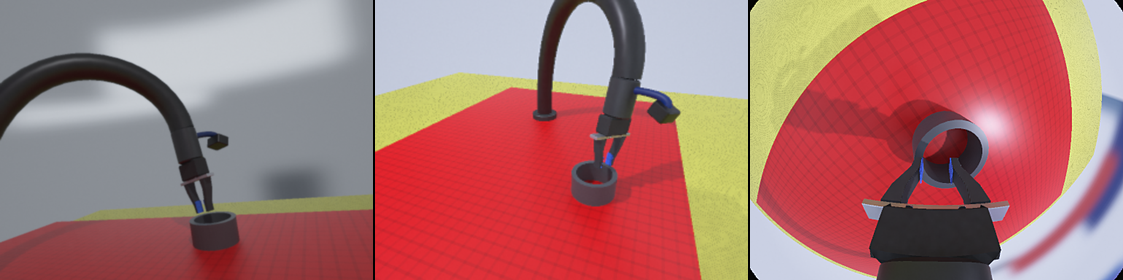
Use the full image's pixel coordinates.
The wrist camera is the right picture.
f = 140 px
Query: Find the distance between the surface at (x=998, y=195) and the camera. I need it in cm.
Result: 29.7 centimetres
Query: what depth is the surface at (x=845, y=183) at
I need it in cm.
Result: 20.2 centimetres
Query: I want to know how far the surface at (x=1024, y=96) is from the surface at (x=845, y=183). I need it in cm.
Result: 35.1 centimetres
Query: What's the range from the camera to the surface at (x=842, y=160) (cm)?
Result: 18.5 centimetres
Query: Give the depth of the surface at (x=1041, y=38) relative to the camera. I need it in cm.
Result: 16.7 centimetres
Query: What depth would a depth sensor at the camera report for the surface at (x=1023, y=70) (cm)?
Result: 18.8 centimetres
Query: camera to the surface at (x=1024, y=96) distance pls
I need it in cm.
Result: 20.8 centimetres
